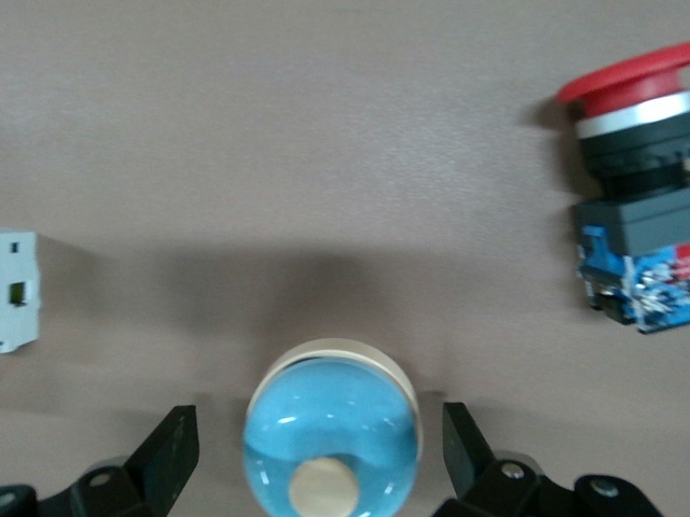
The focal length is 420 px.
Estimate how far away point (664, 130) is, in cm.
11.2
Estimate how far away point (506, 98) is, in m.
0.141
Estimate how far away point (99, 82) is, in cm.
14.8
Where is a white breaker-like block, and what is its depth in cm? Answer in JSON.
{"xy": [19, 277], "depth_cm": 15.1}
